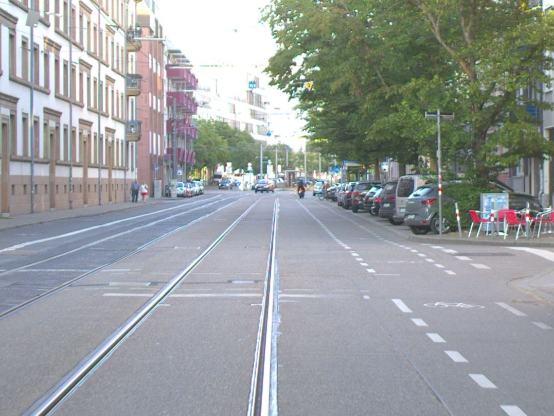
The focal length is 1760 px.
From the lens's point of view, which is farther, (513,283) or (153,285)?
(513,283)

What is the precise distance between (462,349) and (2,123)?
51510mm

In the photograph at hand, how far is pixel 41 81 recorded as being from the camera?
73.3m

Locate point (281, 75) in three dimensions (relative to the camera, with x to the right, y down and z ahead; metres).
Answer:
(0.17, -5.21, 69.73)

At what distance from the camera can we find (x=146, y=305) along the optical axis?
19.0m

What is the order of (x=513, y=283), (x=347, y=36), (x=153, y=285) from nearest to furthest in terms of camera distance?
(x=153, y=285)
(x=513, y=283)
(x=347, y=36)

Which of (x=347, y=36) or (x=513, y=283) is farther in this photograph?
(x=347, y=36)

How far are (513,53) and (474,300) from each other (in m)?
26.1

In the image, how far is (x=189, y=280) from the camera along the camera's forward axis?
921 inches

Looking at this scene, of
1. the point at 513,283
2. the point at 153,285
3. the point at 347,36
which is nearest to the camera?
the point at 153,285

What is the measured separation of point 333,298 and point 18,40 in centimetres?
4947

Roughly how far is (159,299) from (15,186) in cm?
4764

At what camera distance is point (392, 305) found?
19.4m

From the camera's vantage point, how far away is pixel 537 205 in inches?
1764

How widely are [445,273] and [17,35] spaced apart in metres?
44.4

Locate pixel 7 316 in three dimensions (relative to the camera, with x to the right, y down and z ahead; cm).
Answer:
(-267, 107, 1754)

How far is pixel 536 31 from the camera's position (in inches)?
1843

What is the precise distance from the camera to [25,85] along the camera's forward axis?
68685 millimetres

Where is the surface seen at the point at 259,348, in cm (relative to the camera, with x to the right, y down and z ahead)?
(-14, 114, 1437)

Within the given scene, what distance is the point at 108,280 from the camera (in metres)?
23.4

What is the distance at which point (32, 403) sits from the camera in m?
11.0

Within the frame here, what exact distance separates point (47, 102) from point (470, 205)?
99.9 feet
